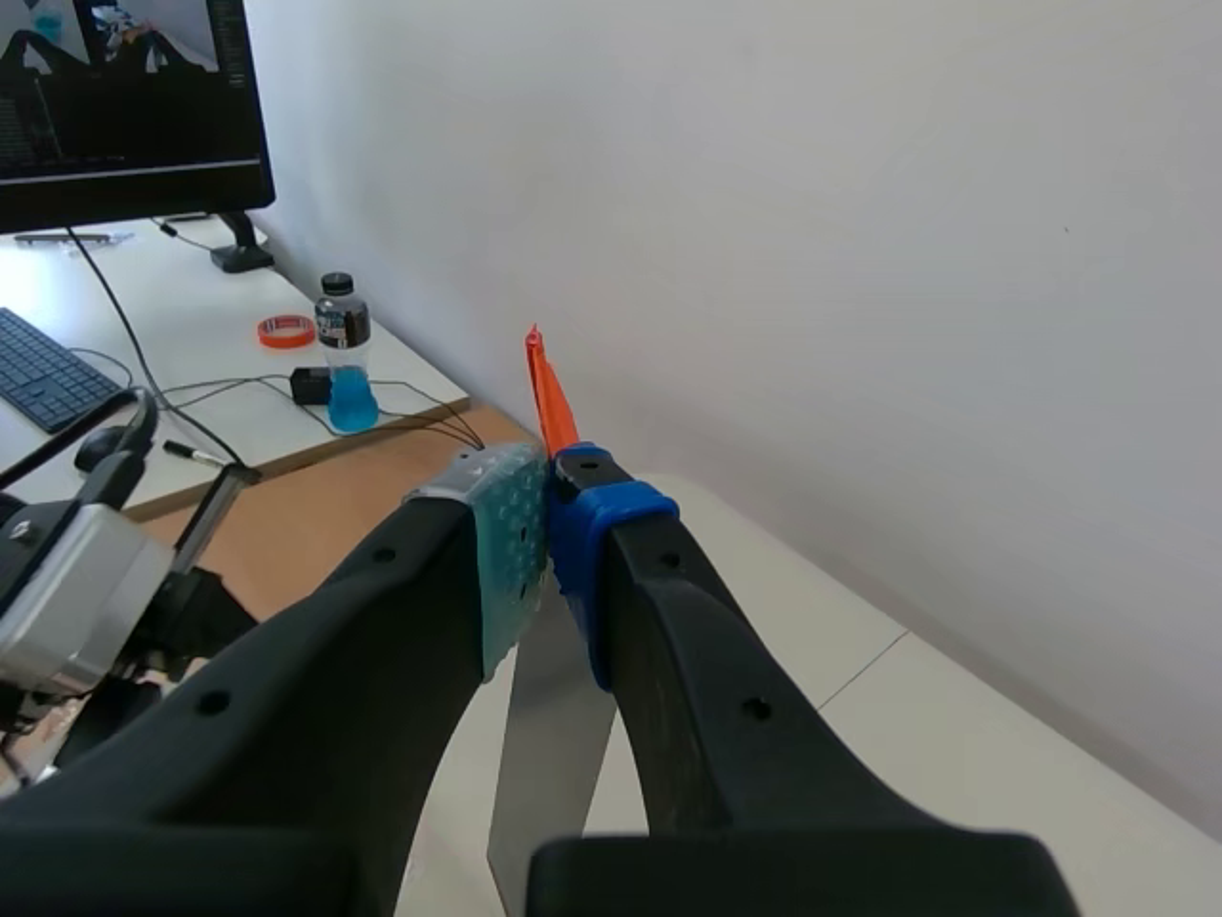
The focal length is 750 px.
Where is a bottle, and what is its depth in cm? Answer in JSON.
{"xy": [340, 314], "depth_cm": 97.4}
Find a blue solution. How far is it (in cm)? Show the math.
Location: (354, 405)
Endpoints: (354, 367), (354, 432)
Size in pixels = 432 − 367 = 65 px
Actual size ≈ 9.3 cm
Depth = focal length × actual size ÷ size in pixels = 750 × 9.3 ÷ 65 = 107.3 cm
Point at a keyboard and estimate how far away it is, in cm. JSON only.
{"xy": [48, 383], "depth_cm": 108.9}
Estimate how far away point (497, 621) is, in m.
0.113
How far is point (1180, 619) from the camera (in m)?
0.557
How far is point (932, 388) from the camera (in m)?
0.643
